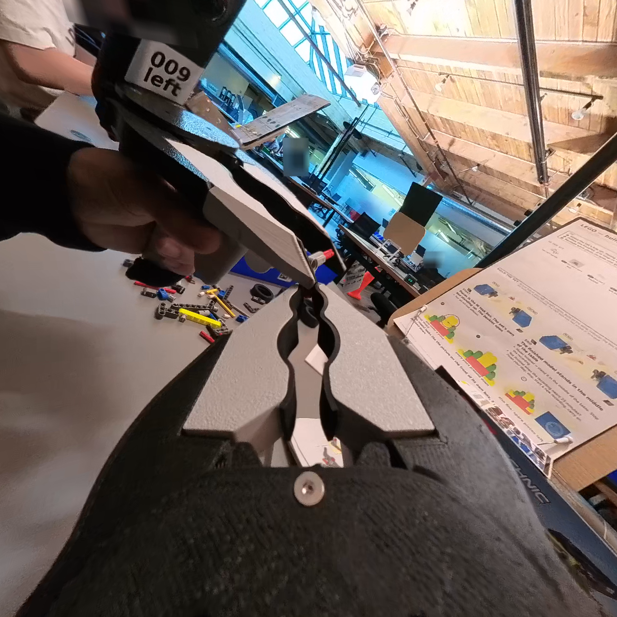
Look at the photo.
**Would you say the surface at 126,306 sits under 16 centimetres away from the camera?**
no

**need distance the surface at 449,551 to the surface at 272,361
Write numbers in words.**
six centimetres

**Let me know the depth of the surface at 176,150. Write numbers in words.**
thirteen centimetres

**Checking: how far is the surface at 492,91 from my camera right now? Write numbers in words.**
three hundred ninety-six centimetres

